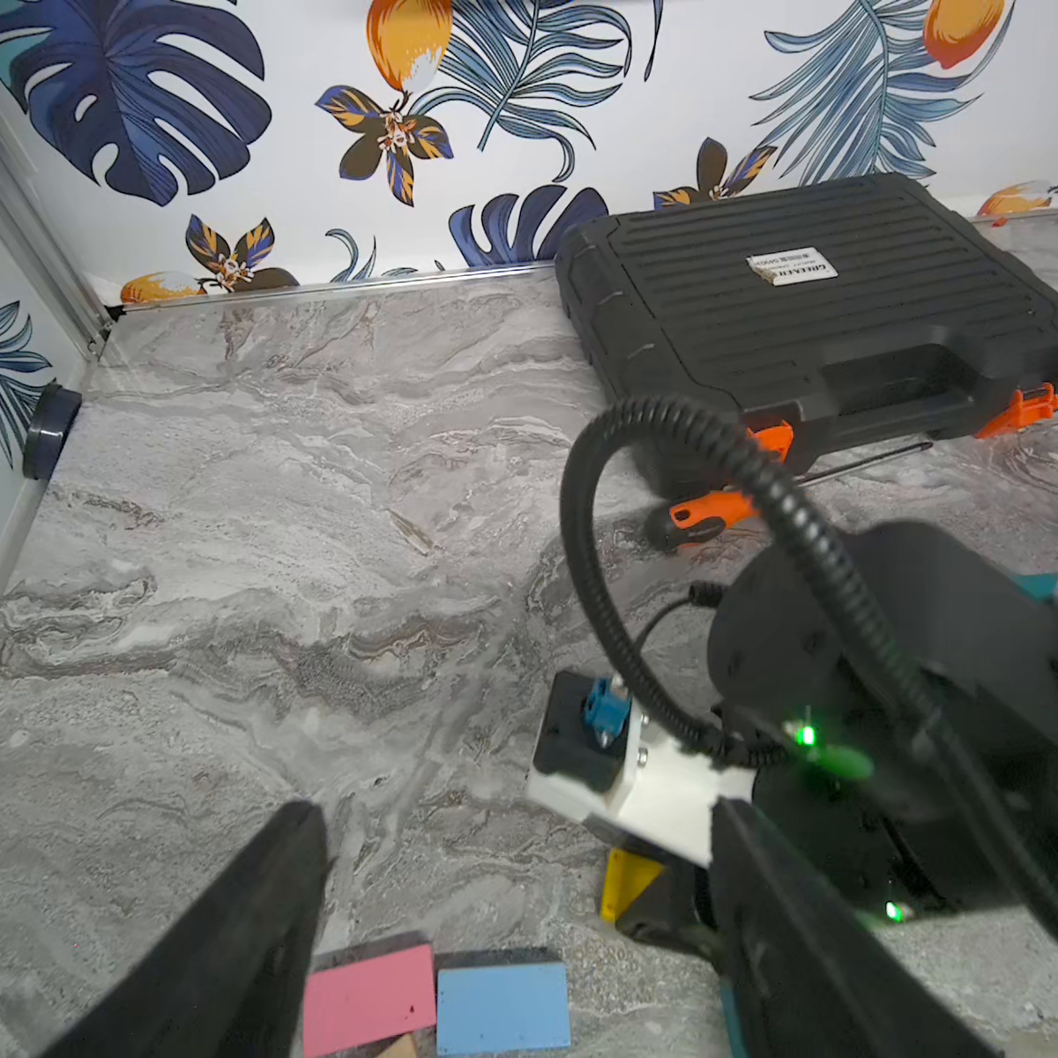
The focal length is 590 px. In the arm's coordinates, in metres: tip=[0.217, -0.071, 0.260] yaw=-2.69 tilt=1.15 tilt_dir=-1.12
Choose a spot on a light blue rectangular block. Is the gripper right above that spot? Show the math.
Light blue rectangular block: pixel (502, 1003)
Going straight down, the gripper lands at: (517, 957)
Offset right in the image ≈ -0.007 m
Offset up in the image ≈ -0.017 m
Image right, in the arm's axes = (cos(yaw), sin(yaw)) = (cos(-2.69), sin(-2.69)) = (-0.900, -0.436)
Image up, in the arm's axes = (-sin(yaw), cos(yaw)) = (0.436, -0.900)
Move = offset right × image right + offset up × image up = -0.007 × (-0.900, -0.436) + (-0.017) × (0.436, -0.900) = (-0.001, 0.018) m
New position = tip + move = (0.217, -0.071) + (-0.001, 0.018) = (0.216, -0.053) m
Length of the move = √((-0.001)² + 0.018²) = 0.018 m
Lined up (within 0.02 m)? 0.018 < 0.02, so yes
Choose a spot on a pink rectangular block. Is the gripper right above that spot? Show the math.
Pink rectangular block: pixel (369, 997)
Going straight down, the gripper lands at: (517, 957)
Offset right in the image ≈ -0.069 m
Offset up in the image ≈ -0.014 m
Image right, in the arm's axes = (cos(yaw), sin(yaw)) = (cos(-2.69), sin(-2.69)) = (-0.900, -0.436)
Image up, in the arm's axes = (-sin(yaw), cos(yaw)) = (0.436, -0.900)
Move = offset right × image right + offset up × image up = -0.069 × (-0.900, -0.436) + (-0.014) × (0.436, -0.900) = (0.056, 0.043) m
New position = tip + move = (0.217, -0.071) + (0.056, 0.043) = (0.273, -0.028) m
Length of the move = √(0.056² + 0.043²) = 0.071 m
Lined up (within 0.02 m)? 0.071 ≥ 0.02, so no
